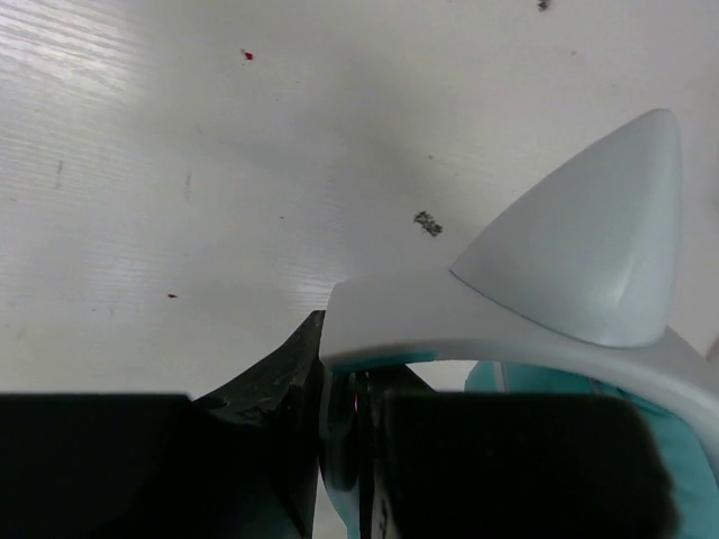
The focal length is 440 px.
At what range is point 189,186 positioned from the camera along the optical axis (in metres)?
0.261

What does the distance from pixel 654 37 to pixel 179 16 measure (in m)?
0.350

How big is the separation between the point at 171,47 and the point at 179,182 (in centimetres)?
7.1

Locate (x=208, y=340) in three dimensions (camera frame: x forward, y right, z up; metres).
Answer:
(0.312, -0.107, -0.048)

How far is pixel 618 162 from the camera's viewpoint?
3.41 inches

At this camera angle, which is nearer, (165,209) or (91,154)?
(91,154)

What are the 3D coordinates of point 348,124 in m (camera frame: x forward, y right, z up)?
(0.281, -0.007, 0.095)

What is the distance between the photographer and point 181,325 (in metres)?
0.298

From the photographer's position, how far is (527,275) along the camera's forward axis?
0.309ft

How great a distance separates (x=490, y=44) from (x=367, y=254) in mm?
166

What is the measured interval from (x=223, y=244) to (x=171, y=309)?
2.22 inches

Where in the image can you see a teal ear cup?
(684, 460)

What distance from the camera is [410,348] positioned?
0.093m

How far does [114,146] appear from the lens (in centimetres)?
23.7

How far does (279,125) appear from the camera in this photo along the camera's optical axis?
0.265m

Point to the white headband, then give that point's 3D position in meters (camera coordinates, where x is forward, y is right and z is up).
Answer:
(449,320), at (0.095, 0.020, -0.010)

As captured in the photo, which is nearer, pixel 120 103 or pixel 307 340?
pixel 307 340

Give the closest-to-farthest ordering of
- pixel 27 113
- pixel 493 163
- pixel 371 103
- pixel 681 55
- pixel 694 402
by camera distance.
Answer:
1. pixel 694 402
2. pixel 27 113
3. pixel 371 103
4. pixel 493 163
5. pixel 681 55

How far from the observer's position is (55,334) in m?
0.269
